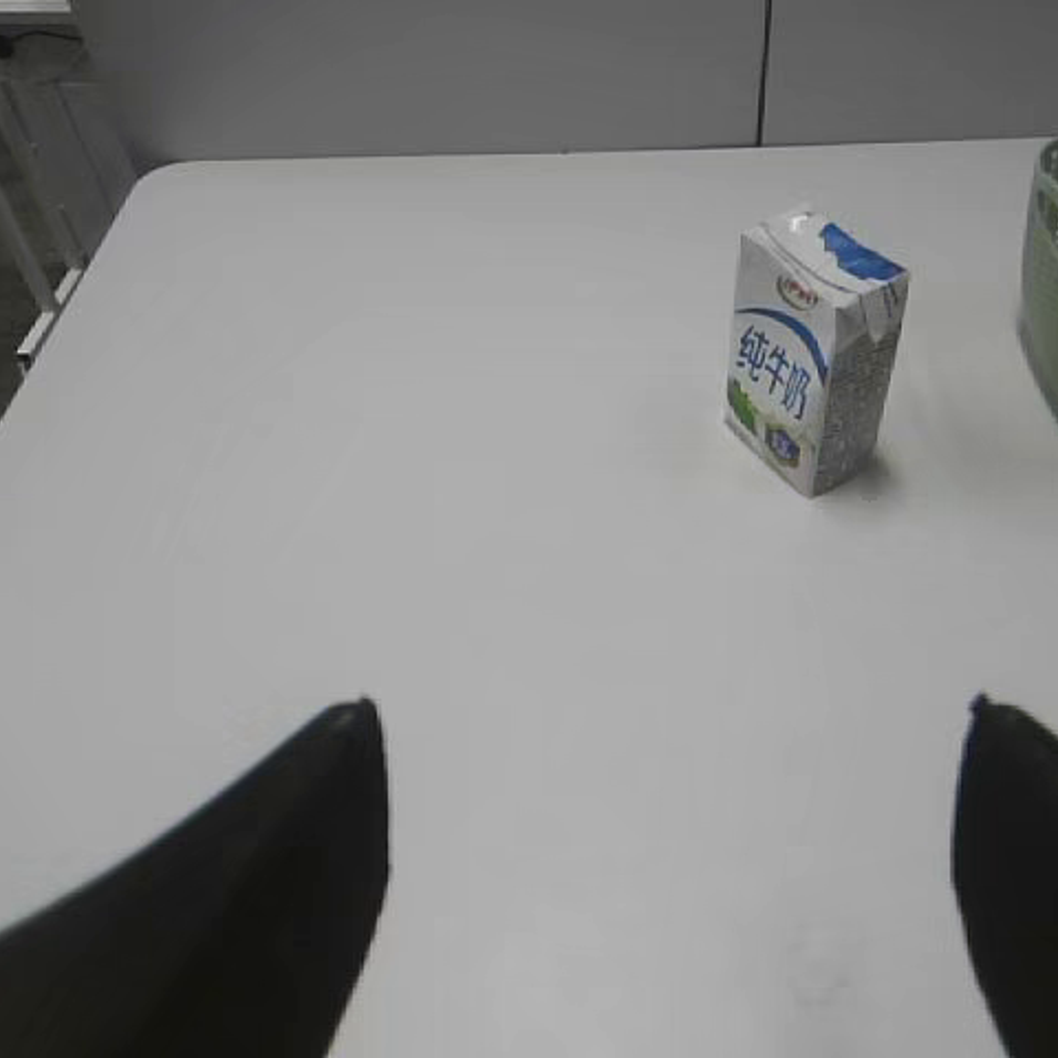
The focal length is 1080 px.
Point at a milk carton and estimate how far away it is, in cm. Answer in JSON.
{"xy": [818, 298], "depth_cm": 42.7}
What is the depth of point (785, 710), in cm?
40.8
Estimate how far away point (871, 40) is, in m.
0.691
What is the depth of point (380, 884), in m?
0.117
